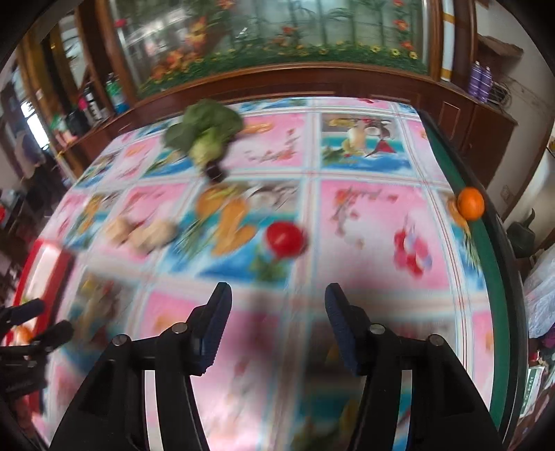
- How far does the camera sit from the surface at (x=227, y=233)?
A) 20 centimetres B) 35 centimetres
- A
- What's the distance between the surface at (x=196, y=241) and the surface at (x=443, y=279)?
A) 23 centimetres B) 12 centimetres
- A
- Can you tell how far the surface at (x=240, y=316) is from the camera?
A) 15 centimetres B) 30 centimetres
- A
